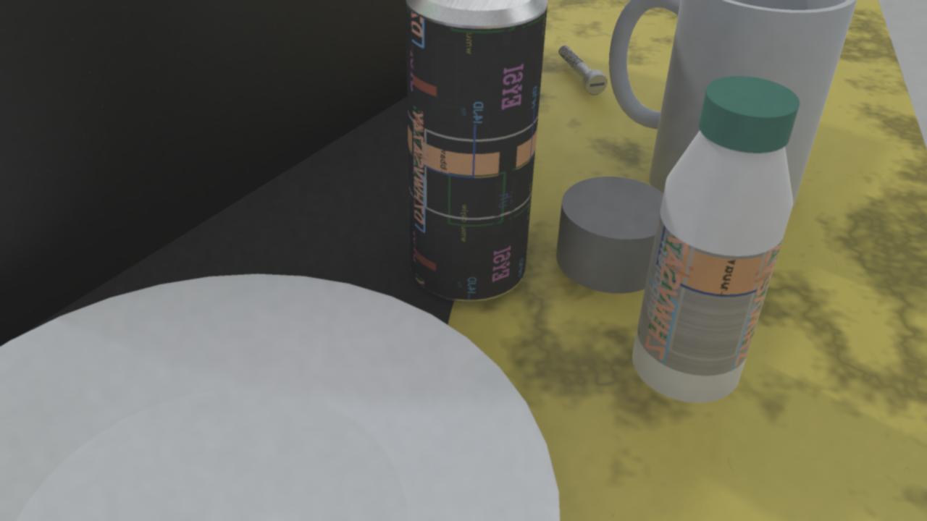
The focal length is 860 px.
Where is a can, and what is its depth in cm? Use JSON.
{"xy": [472, 141], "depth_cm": 32.8}
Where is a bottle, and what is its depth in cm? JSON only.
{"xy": [717, 242], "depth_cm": 29.3}
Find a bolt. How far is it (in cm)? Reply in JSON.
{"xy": [589, 77], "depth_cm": 54.2}
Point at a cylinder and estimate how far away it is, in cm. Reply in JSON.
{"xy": [608, 233], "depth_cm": 37.7}
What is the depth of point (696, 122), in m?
0.415
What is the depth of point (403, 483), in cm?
29.8
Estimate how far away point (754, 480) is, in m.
0.310
